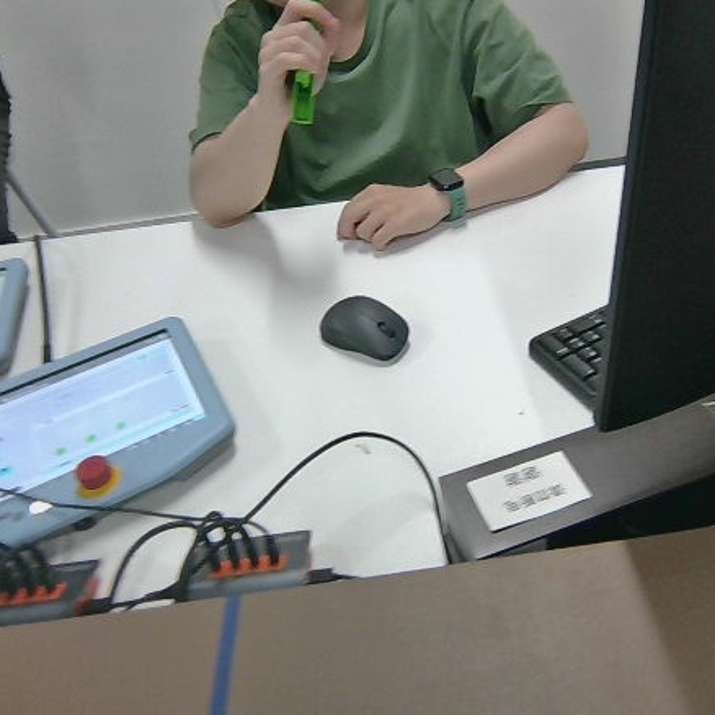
Point to the can, then give the depth in inches.

This image doesn't seem to have a can in it.

Point to the mouse, then give the depth in inches.

column 364, row 327, 31.4 inches

From end to end, how long is the small white label? Tell me briefly.

Estimated 3.2 inches.

From the camera, how far is the keyboard? Tell me briefly.

It's 29.5 inches away.

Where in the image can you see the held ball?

I can't find the held ball in this picture.

